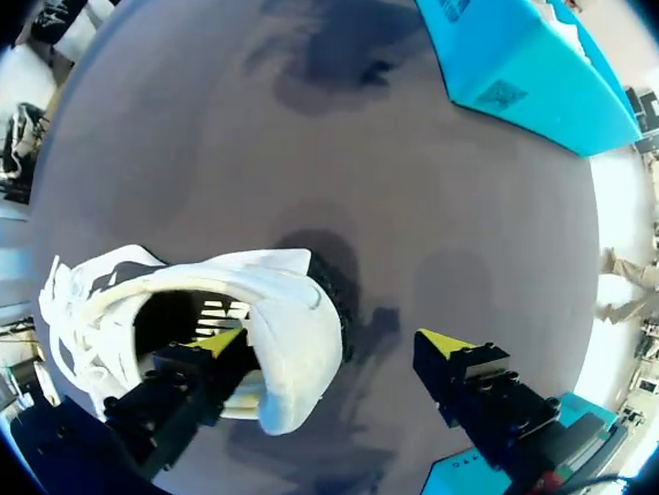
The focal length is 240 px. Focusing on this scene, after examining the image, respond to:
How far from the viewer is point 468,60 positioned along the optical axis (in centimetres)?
14.5

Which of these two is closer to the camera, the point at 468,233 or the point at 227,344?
the point at 227,344

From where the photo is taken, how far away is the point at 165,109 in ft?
0.565

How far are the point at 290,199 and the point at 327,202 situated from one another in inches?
1.11

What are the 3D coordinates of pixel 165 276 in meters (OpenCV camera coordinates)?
(-0.076, 0.014, 0.094)

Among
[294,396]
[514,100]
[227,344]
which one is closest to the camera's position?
[294,396]

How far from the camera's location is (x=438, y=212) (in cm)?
18.8

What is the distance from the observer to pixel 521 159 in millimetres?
196

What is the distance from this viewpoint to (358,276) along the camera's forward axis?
0.184m

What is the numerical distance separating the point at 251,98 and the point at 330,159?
94 mm

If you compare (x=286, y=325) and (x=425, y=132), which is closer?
(x=286, y=325)

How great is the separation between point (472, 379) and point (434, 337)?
33 millimetres

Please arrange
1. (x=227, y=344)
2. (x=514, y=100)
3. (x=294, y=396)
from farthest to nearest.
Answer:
(x=514, y=100) → (x=227, y=344) → (x=294, y=396)

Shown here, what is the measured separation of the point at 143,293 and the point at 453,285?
219 mm

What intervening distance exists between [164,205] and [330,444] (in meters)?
0.271

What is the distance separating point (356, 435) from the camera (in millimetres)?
183

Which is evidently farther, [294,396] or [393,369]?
[393,369]

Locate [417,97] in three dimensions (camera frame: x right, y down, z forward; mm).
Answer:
(84, -143, 189)

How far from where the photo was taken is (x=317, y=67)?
0.183 metres

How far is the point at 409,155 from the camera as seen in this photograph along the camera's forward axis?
0.187m

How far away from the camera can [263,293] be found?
91 mm

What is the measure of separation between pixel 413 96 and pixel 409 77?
0.025 meters

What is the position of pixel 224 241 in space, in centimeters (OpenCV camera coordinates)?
(-8.2, -0.4, 17.7)
